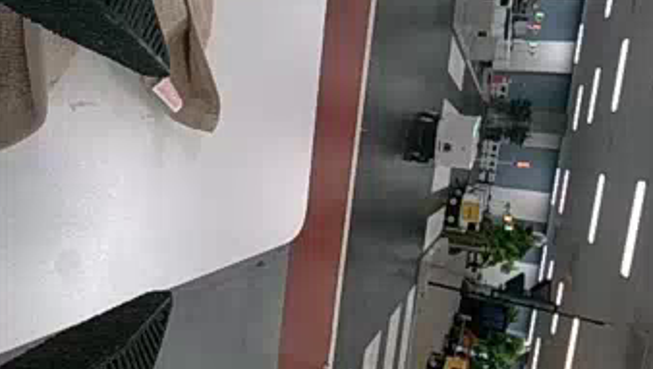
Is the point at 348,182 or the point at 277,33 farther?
the point at 348,182

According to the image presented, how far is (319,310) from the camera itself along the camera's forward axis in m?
2.903

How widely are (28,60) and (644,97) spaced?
7.391 meters

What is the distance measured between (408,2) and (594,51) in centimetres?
853.4

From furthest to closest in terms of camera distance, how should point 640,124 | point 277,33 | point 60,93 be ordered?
point 640,124, point 277,33, point 60,93

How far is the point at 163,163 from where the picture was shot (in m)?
0.316

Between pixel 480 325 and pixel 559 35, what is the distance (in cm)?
877.5

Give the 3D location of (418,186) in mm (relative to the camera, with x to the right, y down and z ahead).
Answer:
(1229, 26, 5588)

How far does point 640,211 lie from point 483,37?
4.087m

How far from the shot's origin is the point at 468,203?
8311mm

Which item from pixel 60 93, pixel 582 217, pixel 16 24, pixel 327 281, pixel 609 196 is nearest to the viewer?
pixel 16 24

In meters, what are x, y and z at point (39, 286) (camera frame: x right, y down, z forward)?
(-0.165, 0.059, 0.244)

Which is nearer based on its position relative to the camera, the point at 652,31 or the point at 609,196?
the point at 652,31

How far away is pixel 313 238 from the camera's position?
262.6cm

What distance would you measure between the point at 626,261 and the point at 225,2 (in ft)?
21.072

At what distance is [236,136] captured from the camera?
391mm

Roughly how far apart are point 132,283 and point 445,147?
4.592 metres

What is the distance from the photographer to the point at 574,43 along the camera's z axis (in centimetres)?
1181.0

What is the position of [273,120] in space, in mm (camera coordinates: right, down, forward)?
(-56, -68, 446)

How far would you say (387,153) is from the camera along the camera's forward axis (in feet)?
12.863

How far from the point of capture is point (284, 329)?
241.6 centimetres

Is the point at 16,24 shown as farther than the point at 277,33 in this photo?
No

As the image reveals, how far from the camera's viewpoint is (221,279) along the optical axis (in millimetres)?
1768
